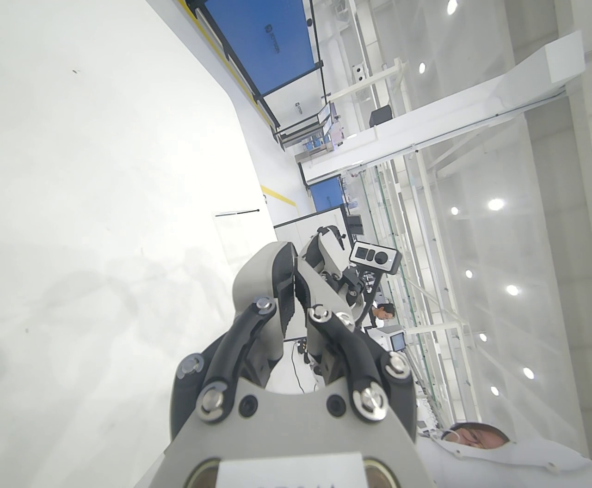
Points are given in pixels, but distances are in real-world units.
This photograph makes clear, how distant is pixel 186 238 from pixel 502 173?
4137mm

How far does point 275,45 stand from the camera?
6.632 feet

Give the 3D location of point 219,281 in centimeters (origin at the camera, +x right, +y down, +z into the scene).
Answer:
(-11.2, 3.6, 31.1)

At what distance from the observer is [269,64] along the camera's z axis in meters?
2.213

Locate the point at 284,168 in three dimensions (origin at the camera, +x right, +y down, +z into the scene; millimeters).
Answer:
(-152, -1439, 3336)

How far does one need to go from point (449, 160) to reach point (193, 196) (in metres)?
4.850

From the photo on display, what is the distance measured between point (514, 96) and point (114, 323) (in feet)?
12.368

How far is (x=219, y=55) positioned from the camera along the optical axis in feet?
6.128

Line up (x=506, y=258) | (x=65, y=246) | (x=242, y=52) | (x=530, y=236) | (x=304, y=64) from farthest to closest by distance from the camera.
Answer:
(x=506, y=258), (x=530, y=236), (x=304, y=64), (x=242, y=52), (x=65, y=246)

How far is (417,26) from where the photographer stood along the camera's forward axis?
137.23 inches

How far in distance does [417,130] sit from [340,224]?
2841mm

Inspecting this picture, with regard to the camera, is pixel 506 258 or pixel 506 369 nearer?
pixel 506 258

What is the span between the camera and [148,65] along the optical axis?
27.8 cm

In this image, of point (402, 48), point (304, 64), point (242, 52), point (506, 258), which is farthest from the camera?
point (402, 48)

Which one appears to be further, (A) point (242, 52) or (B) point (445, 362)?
(B) point (445, 362)

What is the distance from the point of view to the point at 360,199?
16.316 feet

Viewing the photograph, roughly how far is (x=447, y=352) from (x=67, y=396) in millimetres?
5937

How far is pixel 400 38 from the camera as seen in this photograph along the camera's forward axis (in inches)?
156.69

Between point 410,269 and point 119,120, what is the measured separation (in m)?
5.558

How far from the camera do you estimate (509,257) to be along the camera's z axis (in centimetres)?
298.5

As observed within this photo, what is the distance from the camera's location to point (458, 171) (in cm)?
360.1

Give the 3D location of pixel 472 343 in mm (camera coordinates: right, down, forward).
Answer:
(3556, 1692, 4085)

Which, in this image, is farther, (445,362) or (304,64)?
(445,362)
